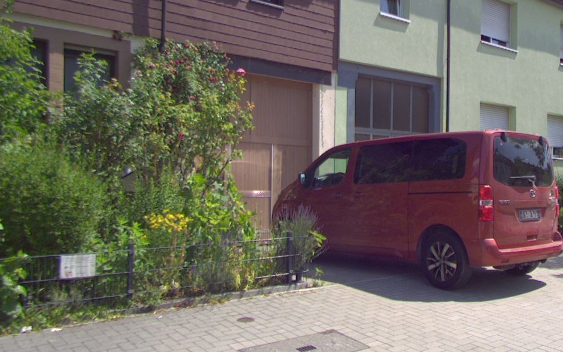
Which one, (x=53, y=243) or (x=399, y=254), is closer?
(x=53, y=243)

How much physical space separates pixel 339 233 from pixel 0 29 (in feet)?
16.9

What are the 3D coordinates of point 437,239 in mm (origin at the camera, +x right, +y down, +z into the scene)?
(1922, 749, 6419)

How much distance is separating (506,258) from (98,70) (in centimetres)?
697

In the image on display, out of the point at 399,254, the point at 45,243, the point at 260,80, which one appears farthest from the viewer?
the point at 260,80

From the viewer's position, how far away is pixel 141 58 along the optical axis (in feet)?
29.4

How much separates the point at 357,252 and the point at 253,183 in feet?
12.3

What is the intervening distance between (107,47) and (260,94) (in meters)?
2.97

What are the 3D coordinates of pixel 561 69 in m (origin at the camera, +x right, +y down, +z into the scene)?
(8.89, -3.28, 16.07)

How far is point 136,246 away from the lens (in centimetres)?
542

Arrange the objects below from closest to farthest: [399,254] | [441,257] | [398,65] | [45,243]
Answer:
[45,243] → [441,257] → [399,254] → [398,65]

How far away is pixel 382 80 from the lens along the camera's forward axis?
1261 centimetres

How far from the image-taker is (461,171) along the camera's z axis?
6.42 m

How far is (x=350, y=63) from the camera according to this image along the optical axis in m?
11.8

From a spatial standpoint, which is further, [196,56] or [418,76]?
[418,76]

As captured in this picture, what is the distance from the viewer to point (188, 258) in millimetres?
6464

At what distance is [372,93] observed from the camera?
40.6 feet

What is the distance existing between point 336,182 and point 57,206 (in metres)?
4.00

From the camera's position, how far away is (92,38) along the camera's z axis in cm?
906

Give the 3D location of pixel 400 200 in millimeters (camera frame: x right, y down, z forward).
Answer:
(1568, 314, 6909)

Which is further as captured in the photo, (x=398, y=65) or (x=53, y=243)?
(x=398, y=65)

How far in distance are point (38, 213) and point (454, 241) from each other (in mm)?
4360

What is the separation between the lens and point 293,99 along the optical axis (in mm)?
11358
